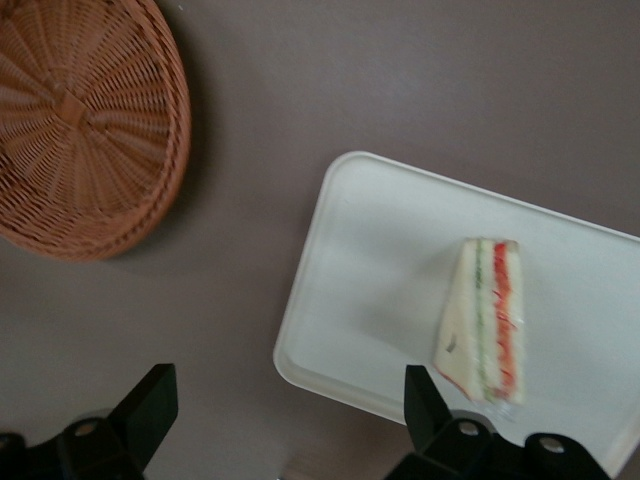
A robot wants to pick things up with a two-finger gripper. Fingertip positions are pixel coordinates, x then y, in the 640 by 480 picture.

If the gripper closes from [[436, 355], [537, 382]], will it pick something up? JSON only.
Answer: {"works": true}

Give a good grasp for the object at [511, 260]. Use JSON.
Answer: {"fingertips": [[447, 385], [533, 354]]}

